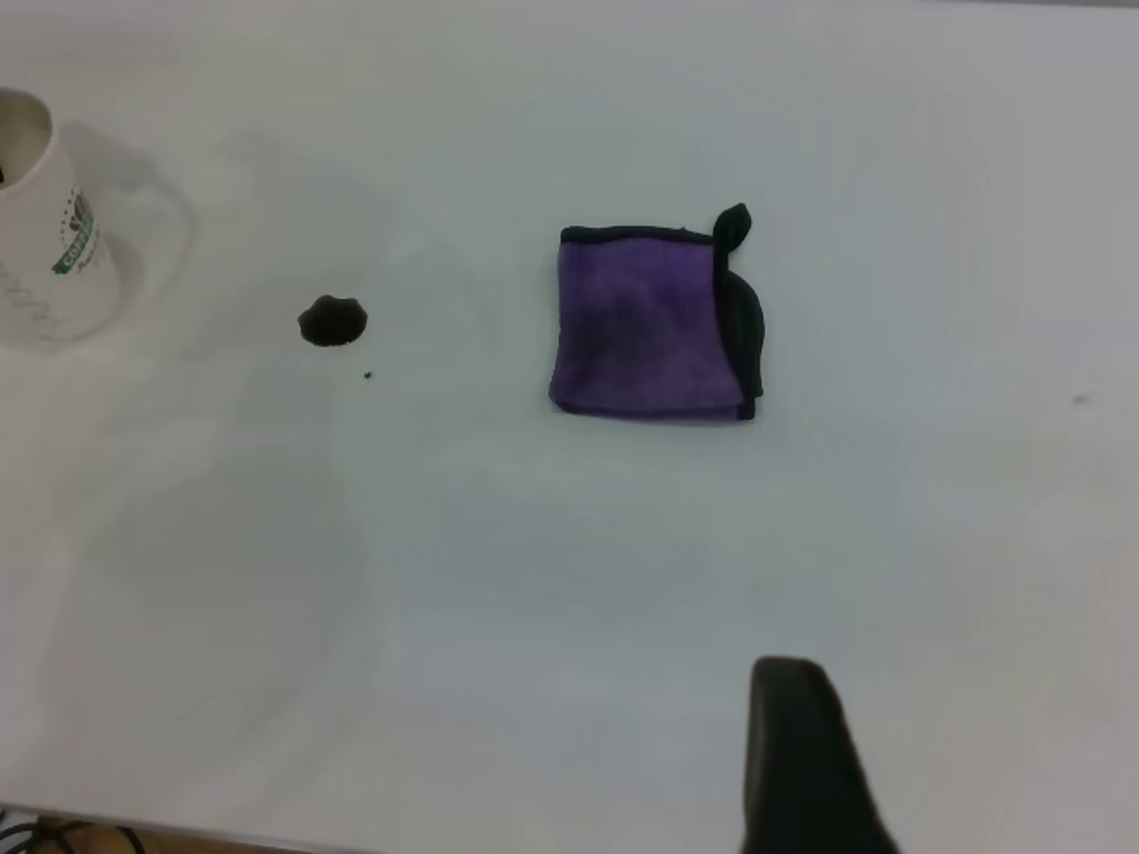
Operator: To reach the cup, does the stain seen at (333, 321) need to go left or right, judging by the image?
A) left
B) right
Robot: A
Operator: Assess: is the stain too wide for a finger spread of 70 mm?
A) Yes
B) No
Robot: B
